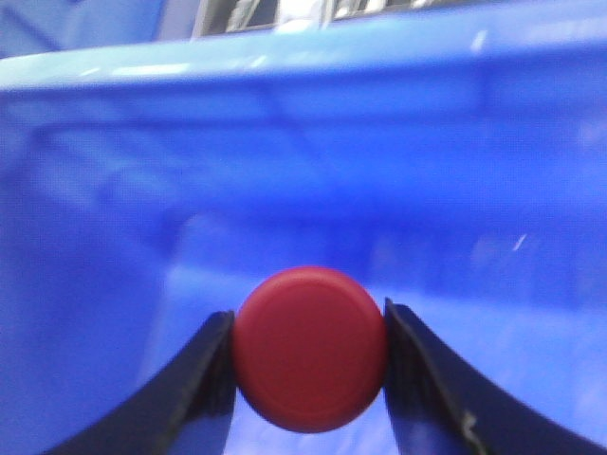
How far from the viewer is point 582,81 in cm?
11.6

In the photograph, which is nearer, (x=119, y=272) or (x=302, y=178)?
(x=302, y=178)

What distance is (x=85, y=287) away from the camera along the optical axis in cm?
24.8

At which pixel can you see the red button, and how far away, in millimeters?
(310, 346), 96 millimeters

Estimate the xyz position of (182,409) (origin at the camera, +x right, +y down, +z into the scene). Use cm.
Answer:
(-1.9, 3.0, 7.3)

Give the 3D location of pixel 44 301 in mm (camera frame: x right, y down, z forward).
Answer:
(-126, 40, 225)

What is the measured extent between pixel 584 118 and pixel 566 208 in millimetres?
75

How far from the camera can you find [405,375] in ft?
0.27

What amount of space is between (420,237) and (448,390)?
17.4 centimetres

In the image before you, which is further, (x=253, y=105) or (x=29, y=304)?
(x=29, y=304)

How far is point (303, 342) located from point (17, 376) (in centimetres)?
18.4

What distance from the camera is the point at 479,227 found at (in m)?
0.23

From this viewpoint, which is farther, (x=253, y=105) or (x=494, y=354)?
(x=494, y=354)

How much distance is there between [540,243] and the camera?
223 millimetres

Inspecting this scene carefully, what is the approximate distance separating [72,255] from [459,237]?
7.78 inches

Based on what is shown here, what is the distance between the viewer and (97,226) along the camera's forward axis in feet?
0.82

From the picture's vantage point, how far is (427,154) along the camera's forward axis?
0.17 m

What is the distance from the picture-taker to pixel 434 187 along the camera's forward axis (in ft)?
0.63
